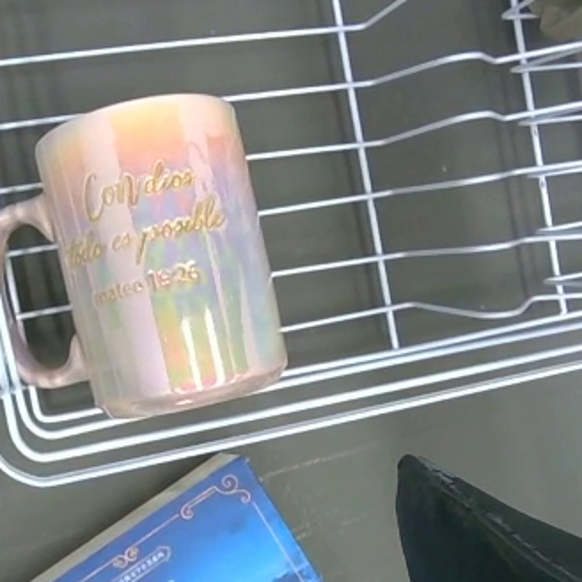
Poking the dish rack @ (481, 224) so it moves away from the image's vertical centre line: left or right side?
left
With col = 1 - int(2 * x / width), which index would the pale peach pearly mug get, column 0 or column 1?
column 1
